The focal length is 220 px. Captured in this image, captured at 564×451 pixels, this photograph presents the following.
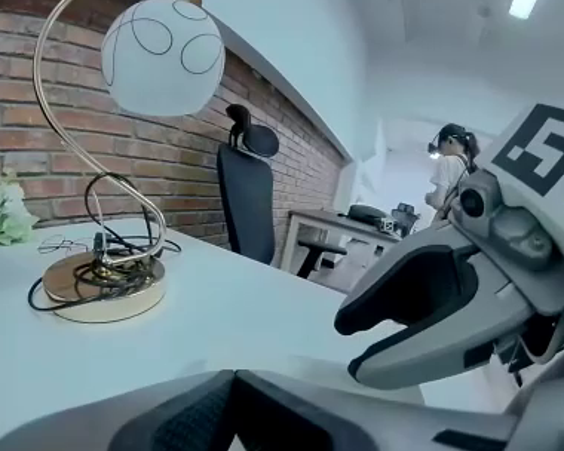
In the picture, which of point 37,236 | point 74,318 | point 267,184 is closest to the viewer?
point 74,318

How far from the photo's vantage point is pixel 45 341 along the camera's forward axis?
10.5 cm

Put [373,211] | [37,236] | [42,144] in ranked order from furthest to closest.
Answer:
[373,211] → [42,144] → [37,236]

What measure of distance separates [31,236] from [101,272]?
30.3 centimetres

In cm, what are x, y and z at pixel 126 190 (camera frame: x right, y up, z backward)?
(-17.2, 4.6, -21.5)

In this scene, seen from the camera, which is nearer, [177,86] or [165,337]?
[165,337]

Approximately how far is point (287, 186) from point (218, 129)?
810 millimetres

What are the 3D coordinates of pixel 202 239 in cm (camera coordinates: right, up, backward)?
(-35.8, -5.9, -96.4)

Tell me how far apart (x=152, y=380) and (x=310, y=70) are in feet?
5.21

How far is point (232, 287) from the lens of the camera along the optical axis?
12.01 inches

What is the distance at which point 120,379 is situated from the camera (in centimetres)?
10.9

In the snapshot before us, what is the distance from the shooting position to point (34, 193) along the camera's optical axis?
0.34 m

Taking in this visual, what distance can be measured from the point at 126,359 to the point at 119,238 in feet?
0.58

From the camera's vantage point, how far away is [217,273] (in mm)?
339

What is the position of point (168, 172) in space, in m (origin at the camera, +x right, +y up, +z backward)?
(-0.396, 0.201, -0.729)

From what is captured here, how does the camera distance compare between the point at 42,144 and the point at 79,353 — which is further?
the point at 42,144

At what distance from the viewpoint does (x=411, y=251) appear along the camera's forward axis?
0.510ft

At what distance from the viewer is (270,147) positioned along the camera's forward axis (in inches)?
39.70

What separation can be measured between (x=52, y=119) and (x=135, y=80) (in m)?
0.10

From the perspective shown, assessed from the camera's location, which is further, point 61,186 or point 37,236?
point 61,186

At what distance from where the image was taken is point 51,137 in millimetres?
364

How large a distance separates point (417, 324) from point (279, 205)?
1.53m

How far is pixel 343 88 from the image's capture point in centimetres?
191.9
